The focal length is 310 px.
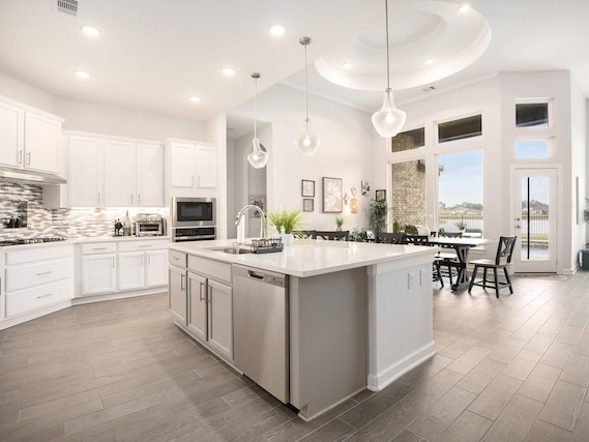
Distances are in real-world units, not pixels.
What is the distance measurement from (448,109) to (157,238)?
21.3ft

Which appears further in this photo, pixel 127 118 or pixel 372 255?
pixel 127 118

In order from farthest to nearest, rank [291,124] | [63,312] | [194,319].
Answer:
[291,124]
[63,312]
[194,319]

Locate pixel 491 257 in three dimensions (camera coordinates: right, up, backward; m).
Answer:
(4.00, -0.74, -6.37)

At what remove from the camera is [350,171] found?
7.87 meters

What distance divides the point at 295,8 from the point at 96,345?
3632 mm

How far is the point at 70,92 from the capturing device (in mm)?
4654

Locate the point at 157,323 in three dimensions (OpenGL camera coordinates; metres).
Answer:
(-1.56, -1.17, -3.61)

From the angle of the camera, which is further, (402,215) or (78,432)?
(402,215)

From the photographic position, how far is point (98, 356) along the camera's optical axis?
2.77m

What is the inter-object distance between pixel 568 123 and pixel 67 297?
9.08m

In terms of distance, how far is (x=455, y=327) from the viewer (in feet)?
10.9

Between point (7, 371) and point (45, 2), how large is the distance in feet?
10.00

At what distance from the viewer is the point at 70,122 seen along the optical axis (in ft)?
16.1

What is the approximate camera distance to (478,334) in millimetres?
3109

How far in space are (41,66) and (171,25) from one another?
2.02m

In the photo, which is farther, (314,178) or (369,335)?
(314,178)

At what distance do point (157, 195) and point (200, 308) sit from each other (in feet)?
10.2

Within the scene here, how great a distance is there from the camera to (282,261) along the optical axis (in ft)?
7.09

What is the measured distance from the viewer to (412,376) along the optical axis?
7.66 ft

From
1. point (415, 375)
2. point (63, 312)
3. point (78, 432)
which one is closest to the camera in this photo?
point (78, 432)

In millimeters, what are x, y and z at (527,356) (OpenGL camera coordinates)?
(1955, -1138, -2625)

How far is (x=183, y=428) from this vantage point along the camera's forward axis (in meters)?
1.82
